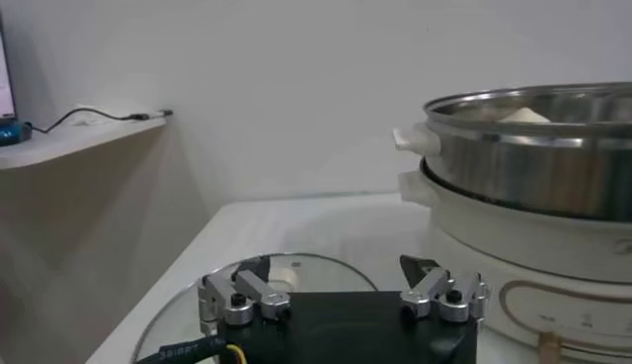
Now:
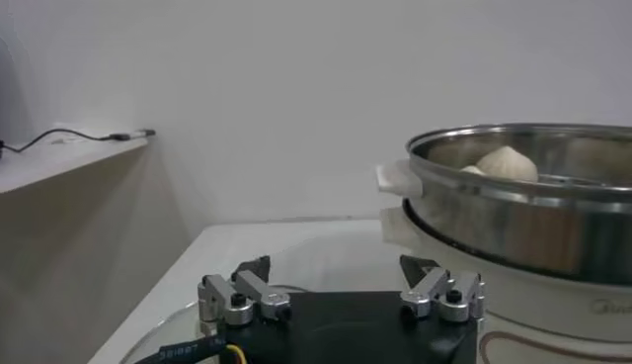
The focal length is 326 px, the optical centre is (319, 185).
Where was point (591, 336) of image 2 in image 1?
[612, 279]
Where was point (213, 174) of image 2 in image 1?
[230, 152]
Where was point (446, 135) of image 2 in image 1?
[463, 99]
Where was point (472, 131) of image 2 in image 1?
[489, 95]
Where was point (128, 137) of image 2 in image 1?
[148, 117]
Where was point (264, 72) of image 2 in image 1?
[277, 48]
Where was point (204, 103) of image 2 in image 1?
[220, 81]
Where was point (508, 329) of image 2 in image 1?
[528, 278]
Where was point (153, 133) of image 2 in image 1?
[171, 113]
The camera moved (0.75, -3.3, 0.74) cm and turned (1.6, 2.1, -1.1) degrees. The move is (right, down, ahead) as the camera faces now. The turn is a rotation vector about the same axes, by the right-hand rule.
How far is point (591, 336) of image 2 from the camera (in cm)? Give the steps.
Match in image 1: (612, 279)
Lens distortion: small
Corrected for the turn = (612, 279) rotated by (-1.6, -2.1, 1.1) degrees = (592, 291)
Parallax in y = 291 - 336 = -45 px
Pixels from centre = 291 - 185 = 106 px
Depth = (focal length * move down - pixels from centre * move ahead) / parallax = (326 * (-3.3) - 106 * 0.74) / (-45) = (-1075.8 - 78.44) / (-45) = -1154.24 / (-45) = 25.6 cm
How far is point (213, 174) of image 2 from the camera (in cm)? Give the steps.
Match in image 1: (230, 152)
Lens distortion: small
Corrected for the turn = (230, 152) rotated by (-1.6, -2.1, 1.1) degrees = (218, 159)
Parallax in y = 159 - 174 = -15 px
Pixels from centre = 159 - 185 = -26 px
Depth = (focal length * move down - pixels from centre * move ahead) / parallax = (326 * (-3.3) - (-26) * 0.74) / (-15) = (-1075.8 - (-19.24)) / (-15) = -1056.56 / (-15) = 70.4 cm
